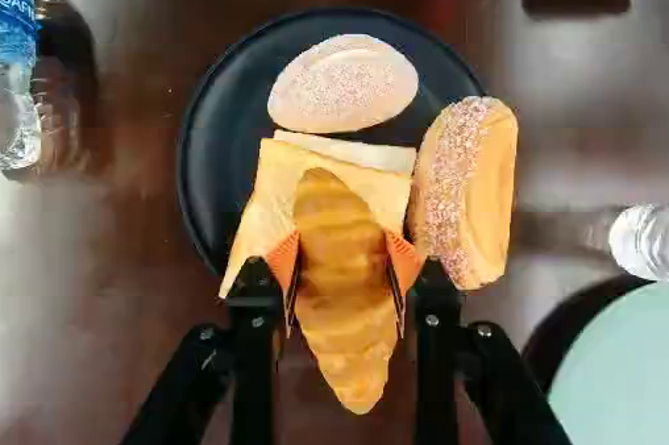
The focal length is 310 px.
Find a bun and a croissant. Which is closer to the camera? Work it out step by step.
Bun: pixel (465, 184), depth ~ 20.3 cm
Croissant: pixel (344, 303), depth ~ 16.5 cm
Comparison: 16.5 < 20.3
Closer to the camera: croissant
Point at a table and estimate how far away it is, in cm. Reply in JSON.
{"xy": [108, 315], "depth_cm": 22.5}
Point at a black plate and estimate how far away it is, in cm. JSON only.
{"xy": [206, 136], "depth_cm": 23.9}
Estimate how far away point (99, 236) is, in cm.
23.0
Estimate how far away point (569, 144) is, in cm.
28.1
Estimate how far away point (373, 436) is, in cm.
23.6
